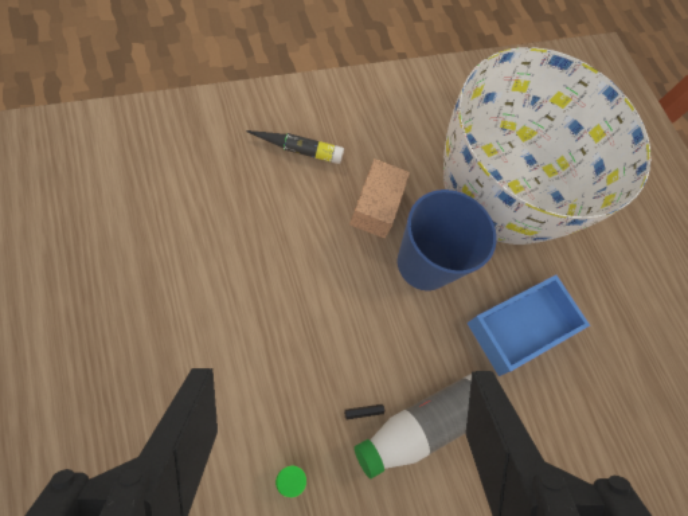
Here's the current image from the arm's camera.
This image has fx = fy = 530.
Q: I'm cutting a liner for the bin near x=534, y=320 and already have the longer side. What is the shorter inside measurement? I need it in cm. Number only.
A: 5
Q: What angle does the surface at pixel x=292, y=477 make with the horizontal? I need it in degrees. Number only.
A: 0
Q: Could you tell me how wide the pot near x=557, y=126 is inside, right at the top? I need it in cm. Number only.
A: 20
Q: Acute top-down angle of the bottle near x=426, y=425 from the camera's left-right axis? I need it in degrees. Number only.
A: 27
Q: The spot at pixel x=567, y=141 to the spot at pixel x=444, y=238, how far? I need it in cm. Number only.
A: 21
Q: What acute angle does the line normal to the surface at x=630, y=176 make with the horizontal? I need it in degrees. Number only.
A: 6
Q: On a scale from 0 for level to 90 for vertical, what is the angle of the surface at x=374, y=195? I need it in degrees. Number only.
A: 0
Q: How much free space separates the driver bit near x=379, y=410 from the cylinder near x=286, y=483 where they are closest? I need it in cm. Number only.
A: 6
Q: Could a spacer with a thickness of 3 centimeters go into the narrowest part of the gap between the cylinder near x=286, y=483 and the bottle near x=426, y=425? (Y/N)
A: Y
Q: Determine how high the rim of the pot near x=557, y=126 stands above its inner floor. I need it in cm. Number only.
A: 11
